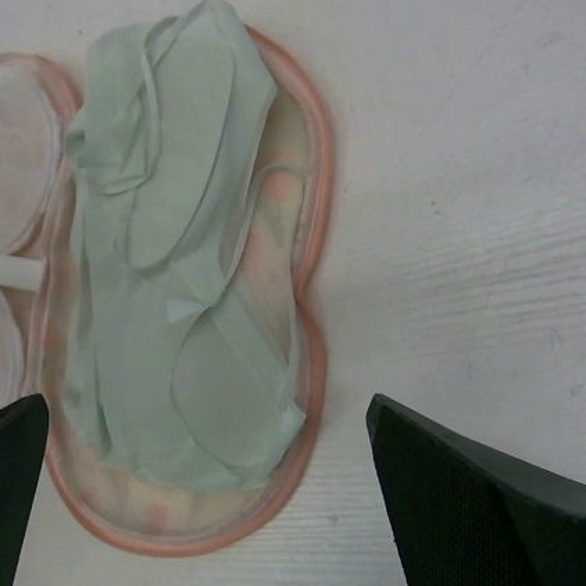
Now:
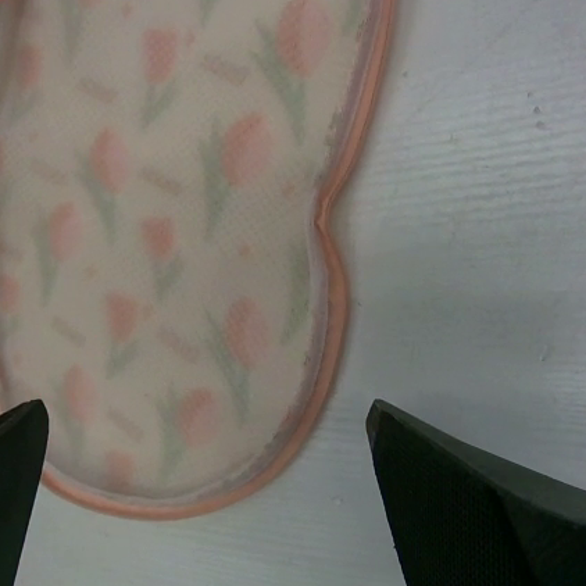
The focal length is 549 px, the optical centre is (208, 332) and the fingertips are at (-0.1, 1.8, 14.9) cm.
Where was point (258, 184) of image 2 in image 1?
[253, 276]
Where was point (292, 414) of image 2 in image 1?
[290, 448]
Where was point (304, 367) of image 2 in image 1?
[296, 407]
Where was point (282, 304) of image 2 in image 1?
[275, 362]
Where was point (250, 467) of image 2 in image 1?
[260, 497]
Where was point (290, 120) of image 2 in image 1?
[273, 232]
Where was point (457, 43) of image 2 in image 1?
[376, 167]
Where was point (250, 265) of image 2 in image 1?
[251, 336]
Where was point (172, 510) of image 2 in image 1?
[200, 545]
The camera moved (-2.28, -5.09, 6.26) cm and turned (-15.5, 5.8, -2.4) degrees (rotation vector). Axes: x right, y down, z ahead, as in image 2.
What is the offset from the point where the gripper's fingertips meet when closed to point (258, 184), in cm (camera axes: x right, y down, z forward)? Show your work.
Match in image 1: (253, 276)
Lens distortion: small
Corrected for the turn = (253, 276) rotated by (15.5, -5.8, 2.4) degrees = (204, 119)
Parallax in y = 119 - 184 = -65 px
Pixels from centre = 119 - 332 = -213 px
Depth = (focal length · move down - pixels from centre · move ahead) / parallax = (549 · (-5.09) - (-213) · 6.26) / (-65) = (-2794.41 - (-1333.38)) / (-65) = -1461.03 / (-65) = 22.5 cm
Right of the camera = (x - centre x) · depth / focal length = (258 - 208) · 22.5 / 549 = 2.0 cm
Down from the camera = (y - centre y) · depth / focal length = (184 - 332) · 22.5 / 549 = -6.1 cm
From the fingertips = (right, down, depth) - fingertips = (2.0, -6.1, 22.5) - (-0.1, 1.8, 14.9) = (2.1, -7.9, 7.6) cm
Is that point where the fingertips would close? no
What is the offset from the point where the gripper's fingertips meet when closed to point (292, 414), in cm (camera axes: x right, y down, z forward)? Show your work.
Match in image 1: (290, 448)
Lens distortion: small
Corrected for the turn = (290, 448) rotated by (15.5, -5.8, 2.4) degrees = (231, 299)
Parallax in y = 299 - 414 = -115 px
Pixels from centre = 299 - 332 = -33 px
Depth = (focal length · move down - pixels from centre · move ahead) / parallax = (549 · (-5.09) - (-33) · 6.26) / (-115) = (-2794.41 - (-206.58)) / (-115) = -2587.83 / (-115) = 22.5 cm
Right of the camera = (x - centre x) · depth / focal length = (292 - 208) · 22.5 / 549 = 3.4 cm
Down from the camera = (y - centre y) · depth / focal length = (414 - 332) · 22.5 / 549 = 3.4 cm
From the fingertips = (right, down, depth) - fingertips = (3.4, 3.4, 22.5) - (-0.1, 1.8, 14.9) = (3.5, 1.6, 7.6) cm
Is that point where the fingertips would close? no
